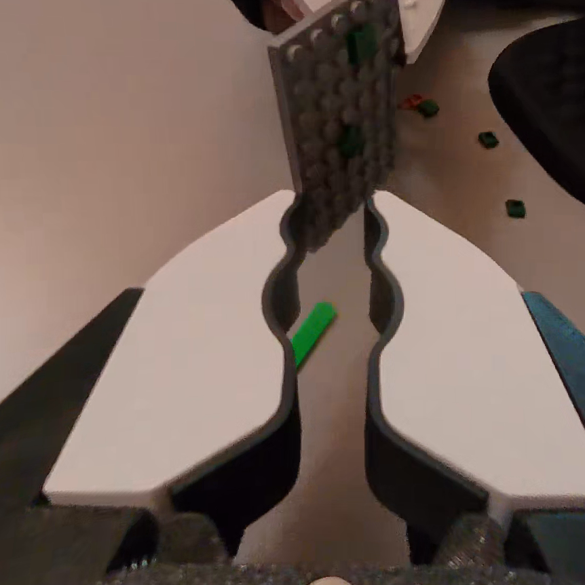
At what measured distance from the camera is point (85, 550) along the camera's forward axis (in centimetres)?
6.2

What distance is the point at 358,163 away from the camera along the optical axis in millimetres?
150

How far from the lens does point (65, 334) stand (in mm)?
198

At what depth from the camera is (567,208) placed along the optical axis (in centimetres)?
25.1

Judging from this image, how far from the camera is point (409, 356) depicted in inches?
3.21

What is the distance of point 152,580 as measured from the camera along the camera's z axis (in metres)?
0.056

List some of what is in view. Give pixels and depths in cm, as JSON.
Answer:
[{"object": "dark grey studded plate", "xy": [337, 122], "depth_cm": 13.5}, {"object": "bright green flat bar", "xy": [312, 333], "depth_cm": 20.5}]

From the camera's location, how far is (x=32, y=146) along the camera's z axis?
9.03 inches
